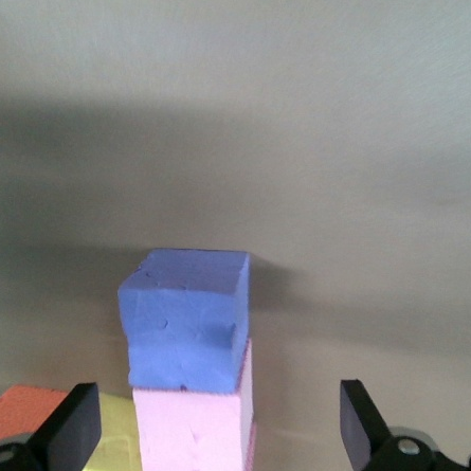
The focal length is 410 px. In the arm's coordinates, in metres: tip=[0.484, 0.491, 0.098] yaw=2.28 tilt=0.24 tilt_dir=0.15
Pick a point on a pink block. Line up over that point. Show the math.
Pink block: at (194, 420)
Spot straight below the gripper: (237, 324)
Error right in the image ~ -0.025 m
Error up in the image ~ -0.059 m
Image right, in the arm's axes = (cos(yaw), sin(yaw)) = (cos(2.28), sin(2.28)) = (-0.651, 0.759)
Image up, in the arm's axes = (-sin(yaw), cos(yaw)) = (-0.759, -0.651)
Move = error right * image right + error up * image up = -0.025 * (-0.651, 0.759) + (-0.059) * (-0.759, -0.651) = (0.061, 0.019) m
Target = tip + move = (0.484, 0.491) + (0.061, 0.019) = (0.545, 0.510) m
Distance to move = sqrt(0.061**2 + 0.019**2) = 0.064 m
Lined up to begin with (within 0.02 m)? 0.064 >= 0.02, so no
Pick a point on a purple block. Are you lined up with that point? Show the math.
Purple block: at (187, 315)
Spot straight below the gripper: (237, 324)
Error right in the image ~ -0.024 m
Error up in the image ~ 0.006 m
Image right, in the arm's axes = (cos(yaw), sin(yaw)) = (cos(2.28), sin(2.28)) = (-0.651, 0.759)
Image up, in the arm's axes = (-sin(yaw), cos(yaw)) = (-0.759, -0.651)
Move = error right * image right + error up * image up = -0.024 * (-0.651, 0.759) + 0.006 * (-0.759, -0.651) = (0.011, -0.022) m
Target = tip + move = (0.484, 0.491) + (0.011, -0.022) = (0.495, 0.469) m
Distance to move = sqrt(0.011**2 + (-0.022)**2) = 0.025 m
Lined up (within 0.02 m)? 0.025 >= 0.02, so no
